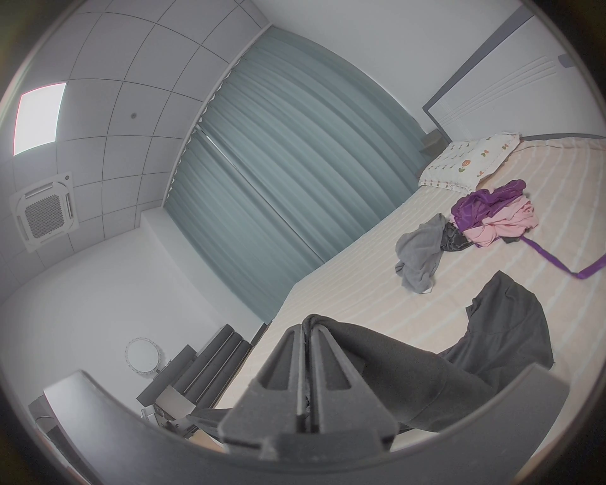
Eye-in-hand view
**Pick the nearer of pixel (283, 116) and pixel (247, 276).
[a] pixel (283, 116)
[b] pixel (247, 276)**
[a]

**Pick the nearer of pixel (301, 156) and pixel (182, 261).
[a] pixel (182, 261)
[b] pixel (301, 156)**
[b]

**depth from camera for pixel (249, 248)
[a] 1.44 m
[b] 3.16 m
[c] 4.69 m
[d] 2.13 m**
[d]

